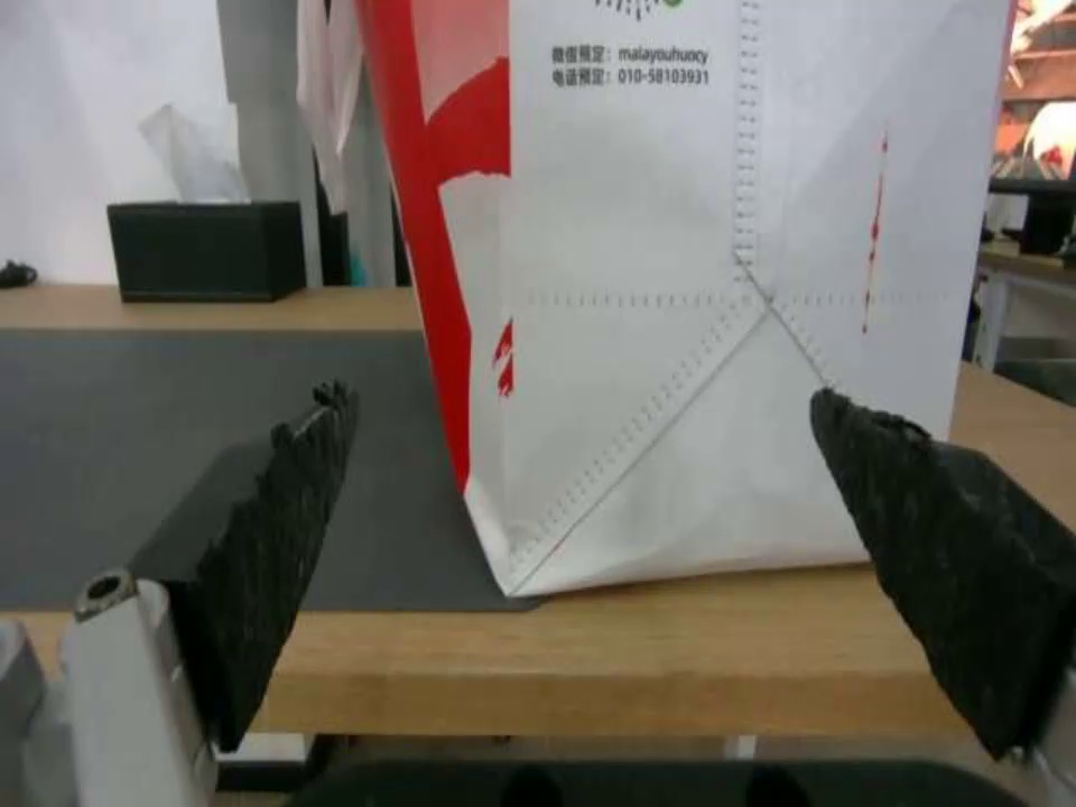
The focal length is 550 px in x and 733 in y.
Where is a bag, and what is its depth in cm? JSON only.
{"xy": [719, 291], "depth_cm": 19.8}
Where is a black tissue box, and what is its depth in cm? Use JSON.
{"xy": [209, 249], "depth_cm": 70.2}
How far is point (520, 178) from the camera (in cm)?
19.3
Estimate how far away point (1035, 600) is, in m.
0.07
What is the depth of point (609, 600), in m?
0.22
